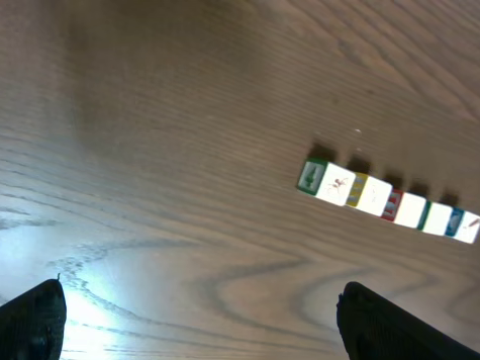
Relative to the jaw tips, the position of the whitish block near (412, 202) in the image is higher.
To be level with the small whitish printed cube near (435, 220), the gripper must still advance 196 millimeters.
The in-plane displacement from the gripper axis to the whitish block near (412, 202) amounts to 193 millimeters to the right and 76 millimeters down.
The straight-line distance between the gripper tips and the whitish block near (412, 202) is 282 millimeters.
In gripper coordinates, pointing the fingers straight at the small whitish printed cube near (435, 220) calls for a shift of 225 millimeters to the right and 99 millimeters down.
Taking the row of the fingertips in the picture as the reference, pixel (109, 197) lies above it.
